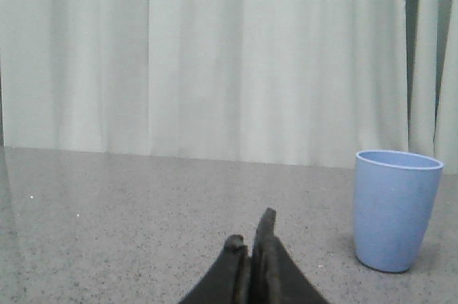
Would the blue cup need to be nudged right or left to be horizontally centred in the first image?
left
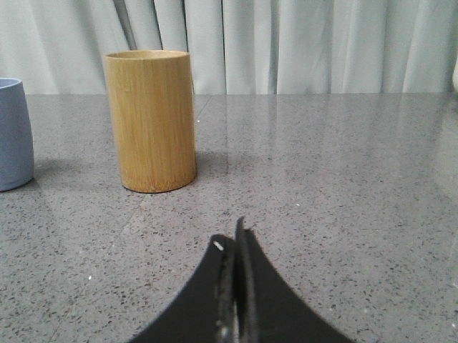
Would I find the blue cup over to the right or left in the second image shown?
left
